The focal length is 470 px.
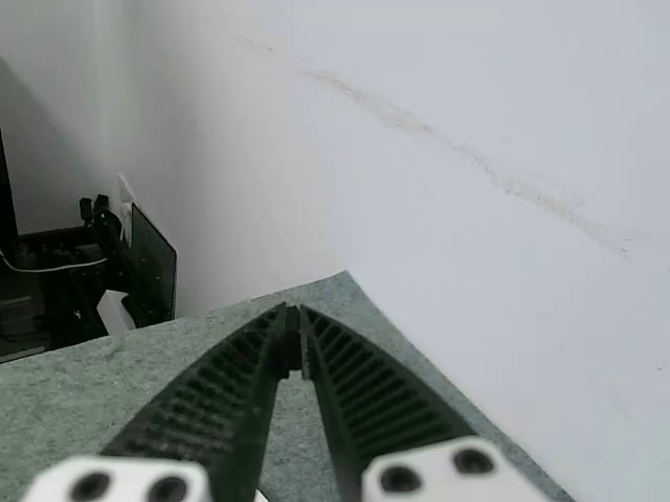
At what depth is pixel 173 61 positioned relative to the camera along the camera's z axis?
0.84 metres

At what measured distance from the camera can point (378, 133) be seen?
497 millimetres

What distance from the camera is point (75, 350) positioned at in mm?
458

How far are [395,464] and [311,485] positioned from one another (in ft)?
1.14

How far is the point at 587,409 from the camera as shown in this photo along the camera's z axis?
385mm

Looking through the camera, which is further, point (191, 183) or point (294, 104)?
point (191, 183)

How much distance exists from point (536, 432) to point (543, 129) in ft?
0.87

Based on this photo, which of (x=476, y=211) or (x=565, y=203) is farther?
(x=476, y=211)

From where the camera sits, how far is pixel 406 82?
45.4cm

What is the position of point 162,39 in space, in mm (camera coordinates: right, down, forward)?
(-296, -368, 853)

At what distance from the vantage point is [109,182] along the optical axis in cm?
126.9

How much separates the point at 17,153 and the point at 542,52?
3.895 feet

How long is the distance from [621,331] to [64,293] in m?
1.22

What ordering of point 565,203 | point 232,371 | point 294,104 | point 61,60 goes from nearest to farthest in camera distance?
point 232,371 → point 565,203 → point 294,104 → point 61,60

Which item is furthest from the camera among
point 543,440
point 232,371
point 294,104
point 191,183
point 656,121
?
point 191,183

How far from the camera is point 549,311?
392mm

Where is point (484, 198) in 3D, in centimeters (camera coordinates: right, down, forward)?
(13.6, -4.1, 41.5)

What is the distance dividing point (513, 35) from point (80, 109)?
1.08 meters

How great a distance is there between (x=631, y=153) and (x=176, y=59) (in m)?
0.74

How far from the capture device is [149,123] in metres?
1.00

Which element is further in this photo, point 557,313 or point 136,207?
point 136,207

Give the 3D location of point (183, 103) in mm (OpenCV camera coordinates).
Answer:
(-257, -252, 846)

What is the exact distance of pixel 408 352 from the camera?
0.51 meters
